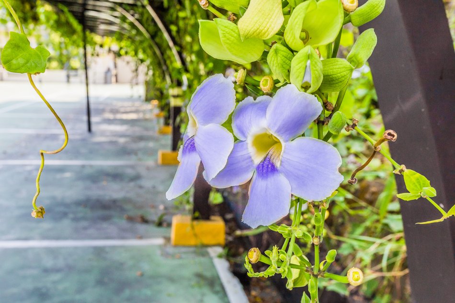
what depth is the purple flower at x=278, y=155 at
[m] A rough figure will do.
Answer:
0.33 m
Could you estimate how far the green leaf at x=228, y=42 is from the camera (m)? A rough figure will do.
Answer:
0.31 m
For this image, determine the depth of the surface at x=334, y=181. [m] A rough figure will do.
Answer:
0.29 m
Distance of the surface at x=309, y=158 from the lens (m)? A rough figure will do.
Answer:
0.30 m
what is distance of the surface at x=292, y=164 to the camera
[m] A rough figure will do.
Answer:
0.30 m
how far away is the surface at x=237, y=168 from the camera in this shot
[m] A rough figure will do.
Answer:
0.32 m
